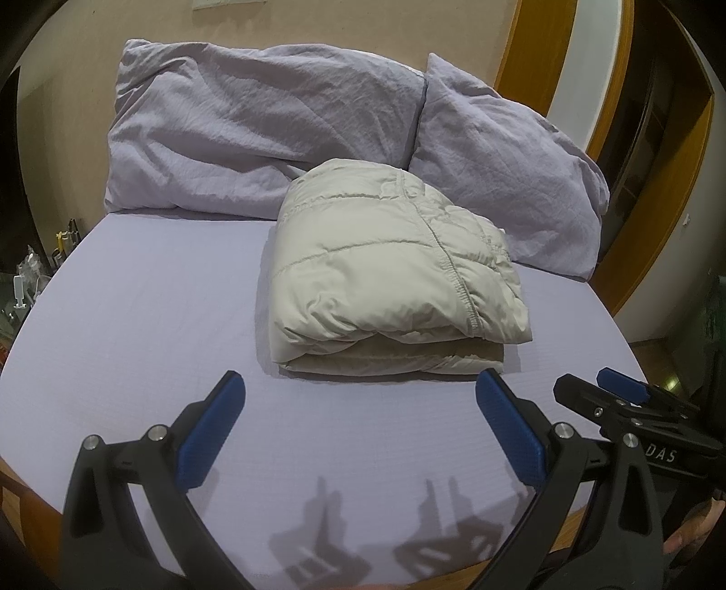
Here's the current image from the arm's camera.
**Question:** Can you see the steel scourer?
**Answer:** no

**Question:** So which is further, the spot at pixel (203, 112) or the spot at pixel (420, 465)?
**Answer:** the spot at pixel (203, 112)

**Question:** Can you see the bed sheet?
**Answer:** yes

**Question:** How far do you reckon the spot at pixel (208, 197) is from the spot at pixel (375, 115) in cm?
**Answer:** about 30.7 cm

